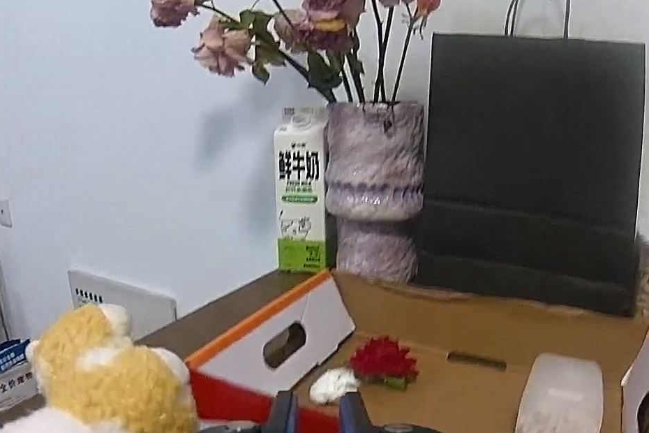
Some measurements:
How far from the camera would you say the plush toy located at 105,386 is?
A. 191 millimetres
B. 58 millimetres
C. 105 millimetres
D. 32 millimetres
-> A
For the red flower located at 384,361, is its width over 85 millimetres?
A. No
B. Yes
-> A
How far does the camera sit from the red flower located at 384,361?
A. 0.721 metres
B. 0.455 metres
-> B
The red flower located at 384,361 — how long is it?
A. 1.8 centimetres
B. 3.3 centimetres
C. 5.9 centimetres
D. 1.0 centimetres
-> C
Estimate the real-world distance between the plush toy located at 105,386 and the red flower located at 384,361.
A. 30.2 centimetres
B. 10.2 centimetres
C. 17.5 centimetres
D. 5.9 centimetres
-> A
